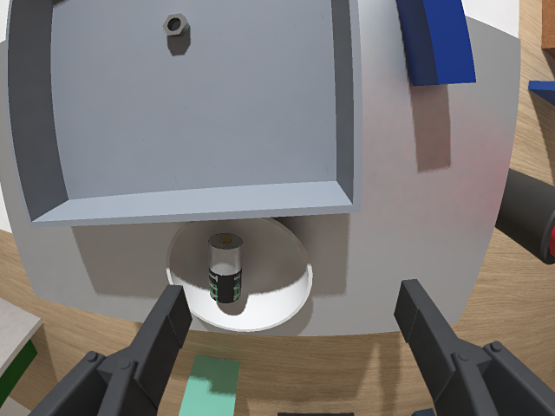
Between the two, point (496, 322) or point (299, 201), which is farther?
point (496, 322)

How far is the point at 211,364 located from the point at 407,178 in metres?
1.58

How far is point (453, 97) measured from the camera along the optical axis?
18.0cm

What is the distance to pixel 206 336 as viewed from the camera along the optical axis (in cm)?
138.7

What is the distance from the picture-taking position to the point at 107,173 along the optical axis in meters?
0.20

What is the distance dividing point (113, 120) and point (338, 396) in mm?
2035

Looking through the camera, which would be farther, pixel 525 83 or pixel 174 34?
pixel 525 83

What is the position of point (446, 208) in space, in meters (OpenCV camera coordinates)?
(0.146, 0.000, 0.213)

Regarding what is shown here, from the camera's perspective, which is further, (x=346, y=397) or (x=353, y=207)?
(x=346, y=397)

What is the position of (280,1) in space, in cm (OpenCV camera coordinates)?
(0.0, -14.4, 15.9)

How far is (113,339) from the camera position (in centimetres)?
145.0

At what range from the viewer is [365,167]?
0.20 metres

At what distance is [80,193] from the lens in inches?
8.32

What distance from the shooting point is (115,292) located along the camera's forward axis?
0.826ft

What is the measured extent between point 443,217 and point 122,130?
10.92 inches

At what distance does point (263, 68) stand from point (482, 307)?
1852 mm

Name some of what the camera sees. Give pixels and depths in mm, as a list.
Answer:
- block [437, 42]: 133 mm
- bowl [264, 273]: 232 mm
- nut [172, 21]: 160 mm
- bin [184, 109]: 187 mm
- battery [225, 267]: 198 mm

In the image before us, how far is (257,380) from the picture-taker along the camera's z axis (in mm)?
1520
